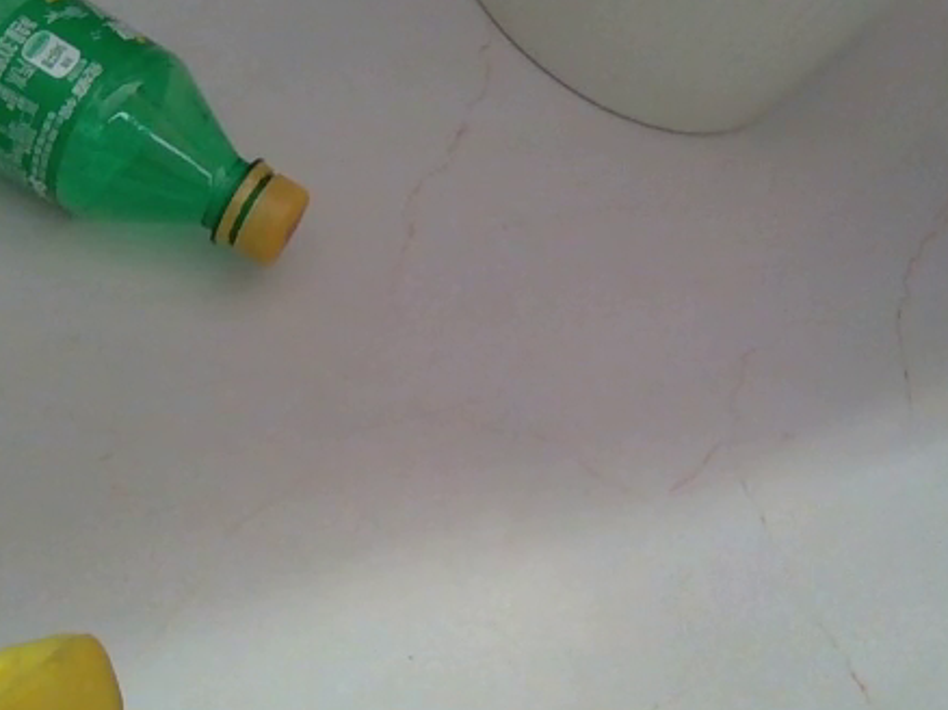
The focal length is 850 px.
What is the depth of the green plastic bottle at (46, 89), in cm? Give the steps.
Physical span ≈ 5.6 cm
Edge pixels: (0, 169), (94, 9)
Span in pixels = √((94 − 0)² + (169 − 9)²) = 186 px
Depth = focal length × physical span / span in pixels = 850 × 5.6 / 186 = 25.6 cm
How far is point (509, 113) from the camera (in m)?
0.397
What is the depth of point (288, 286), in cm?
31.0
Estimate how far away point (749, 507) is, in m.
0.357
